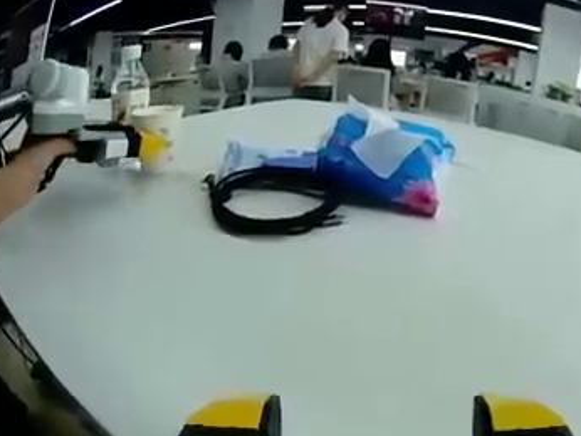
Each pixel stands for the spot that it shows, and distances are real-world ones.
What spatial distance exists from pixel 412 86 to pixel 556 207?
7.124 ft

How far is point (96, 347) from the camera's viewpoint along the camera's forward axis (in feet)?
0.612

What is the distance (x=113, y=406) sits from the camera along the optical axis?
14.9 centimetres

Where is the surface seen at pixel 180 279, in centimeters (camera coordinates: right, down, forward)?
(-8.4, 4.4, 25.5)

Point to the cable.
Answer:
[271,202]

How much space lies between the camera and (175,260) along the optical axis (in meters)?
0.279

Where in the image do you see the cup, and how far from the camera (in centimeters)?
(168, 133), 43.6 centimeters

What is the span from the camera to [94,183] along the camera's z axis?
0.462 metres

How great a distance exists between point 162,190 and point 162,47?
5.203 meters

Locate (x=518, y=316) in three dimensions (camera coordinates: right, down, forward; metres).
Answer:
(0.157, 0.069, 0.204)

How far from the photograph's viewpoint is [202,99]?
2826 millimetres

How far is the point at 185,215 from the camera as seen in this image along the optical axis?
14.09 inches

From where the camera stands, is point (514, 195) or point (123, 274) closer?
point (123, 274)

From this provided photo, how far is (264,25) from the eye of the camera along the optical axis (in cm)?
407.2

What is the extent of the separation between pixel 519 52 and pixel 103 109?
16.344 ft

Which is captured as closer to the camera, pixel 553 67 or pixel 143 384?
pixel 143 384

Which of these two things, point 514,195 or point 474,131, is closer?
point 514,195

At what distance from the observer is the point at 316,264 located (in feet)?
0.900

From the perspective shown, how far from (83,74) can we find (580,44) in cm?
501.8
